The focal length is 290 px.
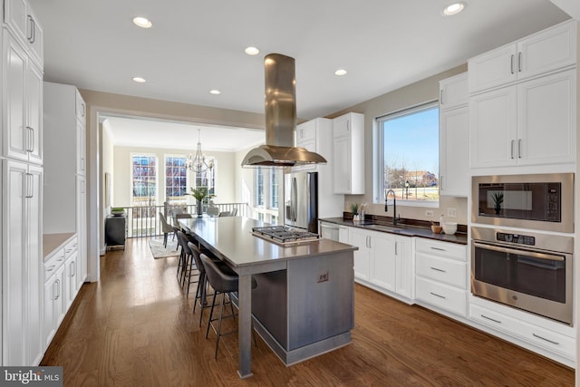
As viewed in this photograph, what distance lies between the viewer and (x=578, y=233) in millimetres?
1720

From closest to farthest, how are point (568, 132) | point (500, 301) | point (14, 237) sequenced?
point (14, 237) < point (568, 132) < point (500, 301)

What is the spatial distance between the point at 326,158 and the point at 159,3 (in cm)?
344

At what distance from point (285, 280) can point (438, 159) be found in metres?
2.76

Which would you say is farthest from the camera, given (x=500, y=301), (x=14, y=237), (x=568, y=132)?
(x=500, y=301)

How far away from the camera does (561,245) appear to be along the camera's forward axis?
222 centimetres

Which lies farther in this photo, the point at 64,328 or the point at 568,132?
the point at 64,328

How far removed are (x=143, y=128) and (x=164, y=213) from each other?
2.94 meters

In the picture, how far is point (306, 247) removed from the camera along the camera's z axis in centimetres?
253

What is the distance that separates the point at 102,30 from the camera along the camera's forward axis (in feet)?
8.76

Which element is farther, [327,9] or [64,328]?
[64,328]

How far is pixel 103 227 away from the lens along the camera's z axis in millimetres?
6156

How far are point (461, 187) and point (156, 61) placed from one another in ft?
12.4

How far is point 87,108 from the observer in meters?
4.25

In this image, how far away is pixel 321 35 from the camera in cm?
276

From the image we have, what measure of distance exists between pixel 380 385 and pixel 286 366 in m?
0.70

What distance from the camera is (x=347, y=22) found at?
8.35ft

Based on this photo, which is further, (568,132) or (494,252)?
(494,252)

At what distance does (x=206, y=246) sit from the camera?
2816 millimetres

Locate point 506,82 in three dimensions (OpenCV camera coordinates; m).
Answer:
(1.94, -1.00, 2.55)

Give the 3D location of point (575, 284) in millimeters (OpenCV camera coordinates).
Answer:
(2133, 678, 2133)

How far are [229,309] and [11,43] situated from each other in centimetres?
294

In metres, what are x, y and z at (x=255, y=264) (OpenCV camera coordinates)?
(-0.25, 0.52, 2.08)
